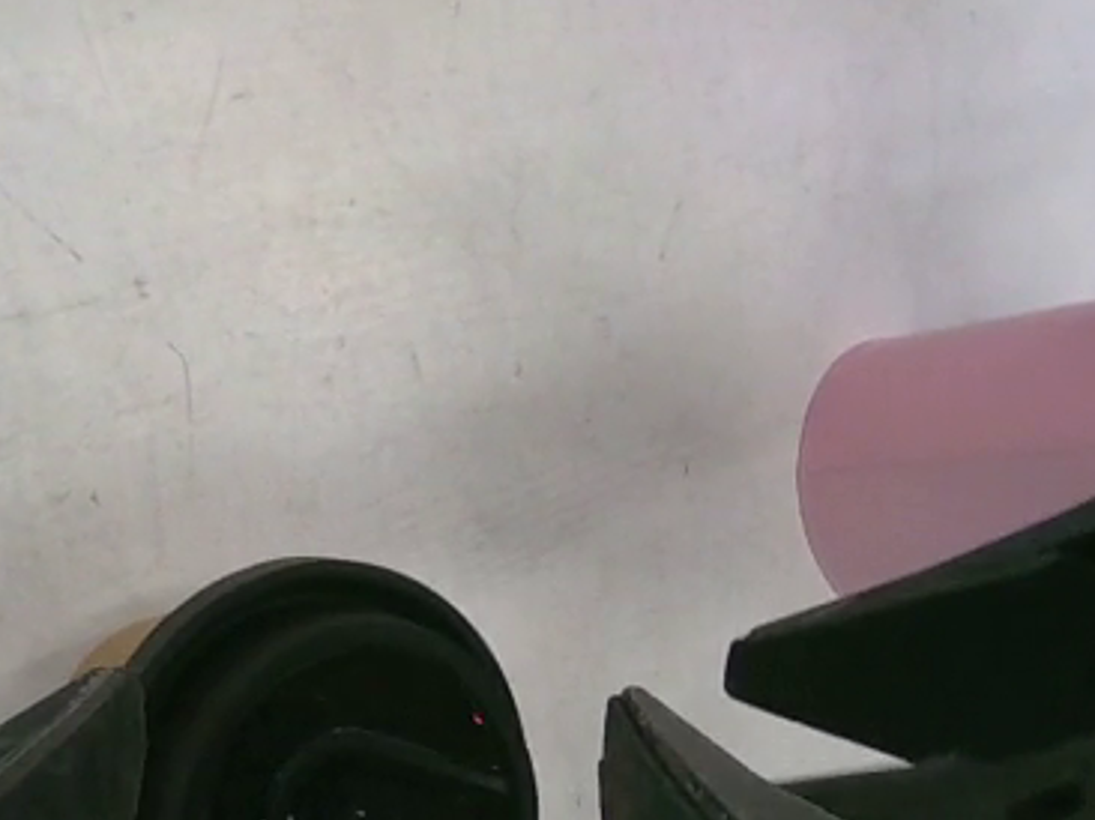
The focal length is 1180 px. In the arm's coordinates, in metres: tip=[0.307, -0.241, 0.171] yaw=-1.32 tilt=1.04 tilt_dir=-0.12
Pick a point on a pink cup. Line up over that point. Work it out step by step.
Pink cup: pixel (946, 438)
Going straight down, the gripper lands at: (210, 685)
Gap right in the picture ≈ 0.256 m
Gap up in the picture ≈ 0.070 m
Picture right, in the arm's axes = (cos(yaw), sin(yaw)) = (cos(-1.32), sin(-1.32)) = (0.248, -0.969)
Picture up, in the arm's axes = (-sin(yaw), cos(yaw)) = (0.969, 0.248)
Move = gap right × picture right + gap up × picture up = 0.256 × (0.248, -0.969) + 0.070 × (0.969, 0.248) = (0.131, -0.231) m
New position = tip + move = (0.307, -0.241) + (0.131, -0.231) = (0.438, -0.472) m
Length of the move = √(0.131² + (-0.231)²) = 0.266 m
Already lined up (within 0.02 m)? 0.266 ≥ 0.02, so no
